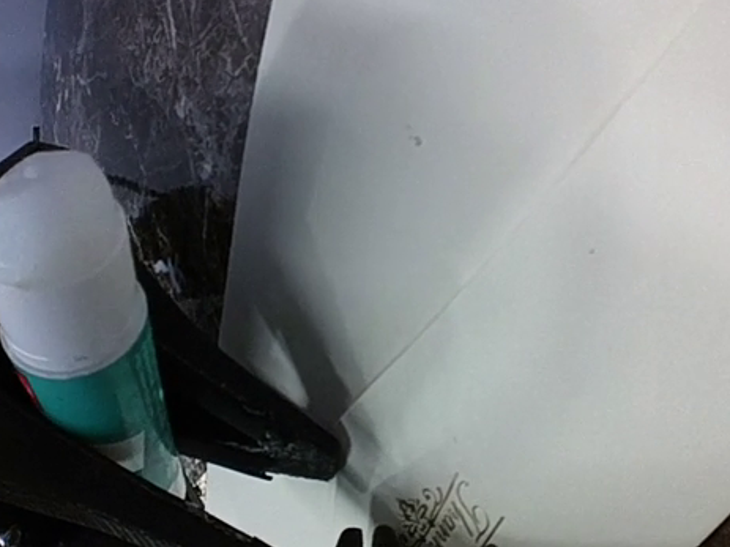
Input: What is the distance between the surface at (311,363) and the glue stick at (65,289), measured point to point? A rough figure will do.
Output: Approximately 0.06 m
Input: Tell me how far into the scene the glue stick at (65,289) sits, measured from the camera. A rough figure will do.
Output: Approximately 0.06 m
Input: Could you estimate how far the emblem at (451,541) is from the camera? A rough figure will do.
Output: Approximately 0.08 m
Input: Is the surface at (486,418) nearer than 0.048 m to the camera or not?
Output: No
Input: I'm trying to figure out if the surface at (620,536) or the surface at (322,177) is closer to the camera. Which?
Output: The surface at (620,536)
Input: Which is nearer to us in this shot, the surface at (204,270) or the surface at (365,312)?
Output: The surface at (365,312)
Input: Which is nearer to the camera, would you say: the surface at (683,241) or the surface at (311,363)?
Output: The surface at (683,241)
